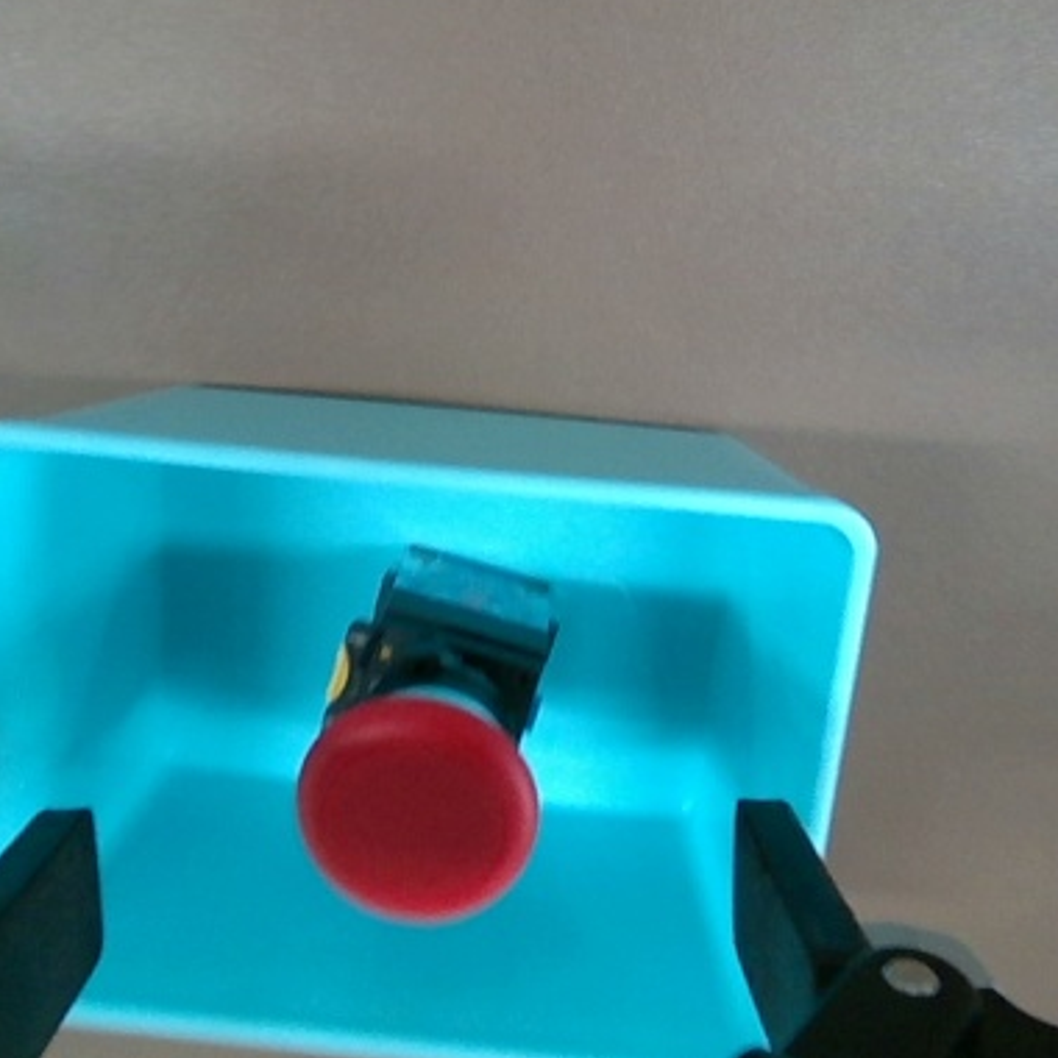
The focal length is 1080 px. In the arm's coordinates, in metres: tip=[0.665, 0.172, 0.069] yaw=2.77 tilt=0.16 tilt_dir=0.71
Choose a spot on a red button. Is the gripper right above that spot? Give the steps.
Red button: at (416, 792)
Where the gripper would land: (424, 821)
Offset right in the image: about -0.001 m
Offset up in the image: about 0.005 m
Image right, in the arm's axes = (cos(yaw), sin(yaw)) = (cos(2.77), sin(2.77)) = (-0.932, 0.363)
Image up, in the arm's axes = (-sin(yaw), cos(yaw)) = (-0.363, -0.932)
Move = offset right * image right + offset up * image up = -0.001 * (-0.932, 0.363) + 0.005 * (-0.363, -0.932) = (-0.001, -0.005) m
Goal = tip + move = (0.665, 0.172) + (-0.001, -0.005) = (0.664, 0.167) m
Distance to move = sqrt((-0.001)^2 + (-0.005)^2) = 0.005 m
Lined up (within 0.02 m)? 0.005 < 0.02, so yes
